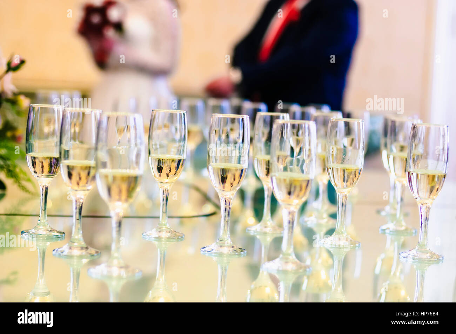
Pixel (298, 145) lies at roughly one thousand one hundred fifty-nine millimetres from the camera.
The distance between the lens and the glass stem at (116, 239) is one thousand one hundred eleven millimetres.
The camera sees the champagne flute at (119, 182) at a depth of one thousand seventy-four millimetres.
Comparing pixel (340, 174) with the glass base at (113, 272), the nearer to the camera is the glass base at (113, 272).
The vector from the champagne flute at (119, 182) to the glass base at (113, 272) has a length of one hundred eight millimetres.
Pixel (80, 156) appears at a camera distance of one thousand one hundred fifty-two millimetres.
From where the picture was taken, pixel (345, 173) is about one thousand two hundred sixty-nine millimetres away.
